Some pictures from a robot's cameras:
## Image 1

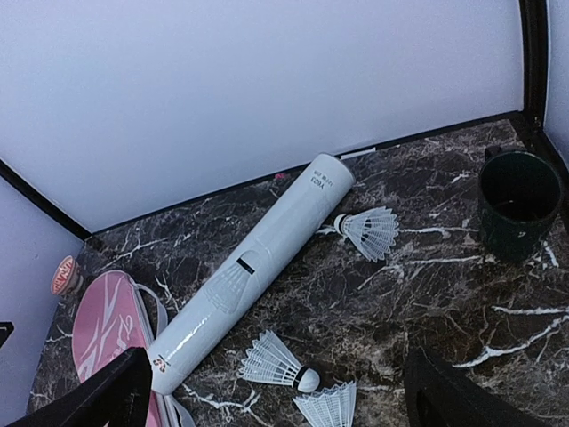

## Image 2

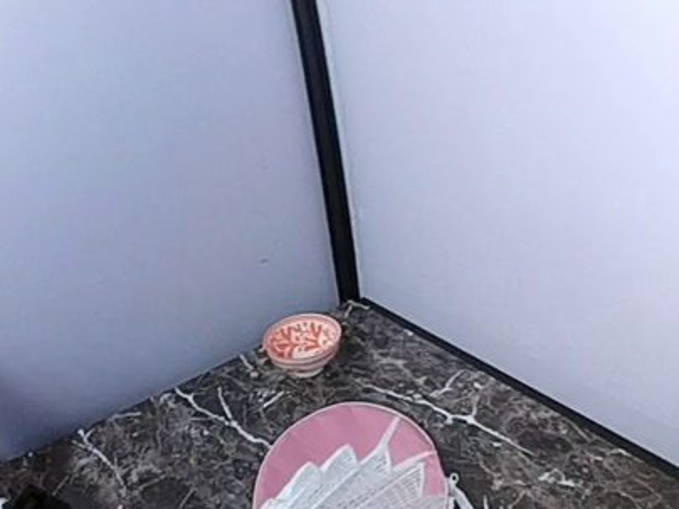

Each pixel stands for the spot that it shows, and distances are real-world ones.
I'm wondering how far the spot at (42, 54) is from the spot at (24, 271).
~297 mm
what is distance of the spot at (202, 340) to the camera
It's roughly 922 mm from the lens.
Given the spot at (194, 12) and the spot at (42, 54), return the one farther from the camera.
It would be the spot at (194, 12).
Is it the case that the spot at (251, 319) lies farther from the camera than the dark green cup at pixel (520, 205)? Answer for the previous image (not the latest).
yes
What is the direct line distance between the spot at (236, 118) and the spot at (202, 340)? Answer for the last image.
Somewhere around 363 mm.
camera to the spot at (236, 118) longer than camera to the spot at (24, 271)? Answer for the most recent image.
yes
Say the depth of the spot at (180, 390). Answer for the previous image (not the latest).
Around 365 mm.
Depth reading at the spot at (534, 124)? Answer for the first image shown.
325 mm or so.
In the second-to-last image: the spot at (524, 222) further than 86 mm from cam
yes
